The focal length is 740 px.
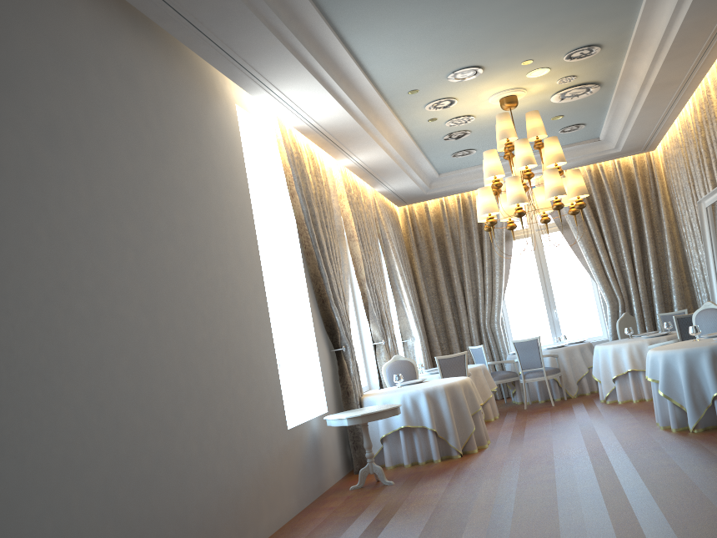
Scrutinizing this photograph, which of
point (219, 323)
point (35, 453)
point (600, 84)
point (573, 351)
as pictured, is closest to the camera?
point (35, 453)

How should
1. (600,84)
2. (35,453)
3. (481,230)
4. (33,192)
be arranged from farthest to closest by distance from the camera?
1. (481,230)
2. (600,84)
3. (33,192)
4. (35,453)

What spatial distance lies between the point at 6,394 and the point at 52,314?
1.88ft

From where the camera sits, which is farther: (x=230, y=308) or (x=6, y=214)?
(x=230, y=308)

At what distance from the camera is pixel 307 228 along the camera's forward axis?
8.61 meters

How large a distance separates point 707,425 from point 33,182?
670 centimetres

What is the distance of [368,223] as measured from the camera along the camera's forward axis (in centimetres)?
1180

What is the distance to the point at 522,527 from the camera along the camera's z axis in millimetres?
5182

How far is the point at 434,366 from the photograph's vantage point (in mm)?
14465

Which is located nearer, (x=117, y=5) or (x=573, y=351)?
(x=117, y=5)

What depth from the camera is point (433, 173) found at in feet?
43.9

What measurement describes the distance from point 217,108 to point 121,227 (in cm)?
243

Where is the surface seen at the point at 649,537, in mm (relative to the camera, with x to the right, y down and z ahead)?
(1742, 1605, 4487)

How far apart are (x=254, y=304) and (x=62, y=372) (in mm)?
2992

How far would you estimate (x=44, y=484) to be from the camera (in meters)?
3.71

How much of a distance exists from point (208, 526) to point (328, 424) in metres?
2.66

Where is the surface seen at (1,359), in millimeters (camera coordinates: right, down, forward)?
(-1733, 440, 3574)

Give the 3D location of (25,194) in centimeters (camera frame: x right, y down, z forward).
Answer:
(-181, -40, 398)

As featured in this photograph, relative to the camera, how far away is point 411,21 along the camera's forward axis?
6.89 meters

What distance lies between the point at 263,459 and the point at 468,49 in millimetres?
4681

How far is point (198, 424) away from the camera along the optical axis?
539cm

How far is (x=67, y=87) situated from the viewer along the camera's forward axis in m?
4.58

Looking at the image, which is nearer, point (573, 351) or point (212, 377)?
point (212, 377)
